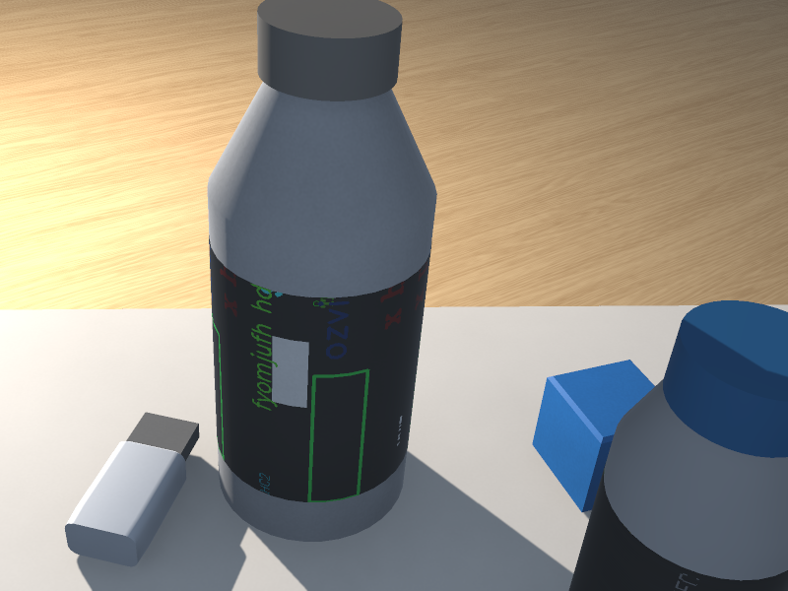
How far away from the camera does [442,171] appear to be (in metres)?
1.137

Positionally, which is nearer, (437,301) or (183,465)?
(183,465)

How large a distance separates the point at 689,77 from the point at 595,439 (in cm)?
135.0

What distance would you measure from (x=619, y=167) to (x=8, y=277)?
0.732 m

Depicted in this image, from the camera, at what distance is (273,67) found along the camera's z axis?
0.189 meters

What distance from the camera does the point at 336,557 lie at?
24.3cm

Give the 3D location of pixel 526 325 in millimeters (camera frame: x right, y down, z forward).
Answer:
(47, 11, 334)

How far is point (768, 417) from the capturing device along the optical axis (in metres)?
0.160

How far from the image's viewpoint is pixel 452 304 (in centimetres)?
90.5

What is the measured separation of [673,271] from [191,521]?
823mm

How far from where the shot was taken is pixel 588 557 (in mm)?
200

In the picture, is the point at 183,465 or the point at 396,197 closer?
the point at 396,197

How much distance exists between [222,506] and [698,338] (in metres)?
0.141

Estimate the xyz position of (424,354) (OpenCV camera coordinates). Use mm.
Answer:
(10, 20, 316)

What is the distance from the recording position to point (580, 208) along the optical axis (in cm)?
108.8

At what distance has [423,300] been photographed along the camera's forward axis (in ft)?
0.738

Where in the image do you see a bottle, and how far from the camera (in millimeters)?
[318,275], 198 millimeters

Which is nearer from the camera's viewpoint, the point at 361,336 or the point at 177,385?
the point at 361,336
